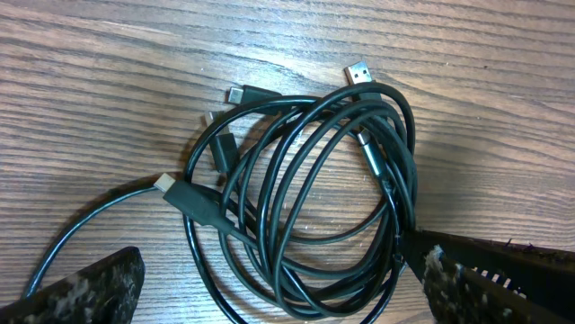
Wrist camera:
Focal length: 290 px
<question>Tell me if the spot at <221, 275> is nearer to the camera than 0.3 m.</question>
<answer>yep</answer>
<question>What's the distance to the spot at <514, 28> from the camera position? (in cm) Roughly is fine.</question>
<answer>The depth is 20 cm.</answer>
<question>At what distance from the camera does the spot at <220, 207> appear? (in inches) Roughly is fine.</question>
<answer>The depth is 6 in.</answer>
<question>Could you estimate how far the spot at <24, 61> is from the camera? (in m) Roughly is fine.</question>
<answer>I'd estimate 0.13 m.</answer>
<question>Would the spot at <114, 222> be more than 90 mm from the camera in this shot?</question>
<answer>yep</answer>
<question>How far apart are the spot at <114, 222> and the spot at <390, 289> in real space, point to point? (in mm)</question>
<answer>About 174 mm, straight-line.</answer>
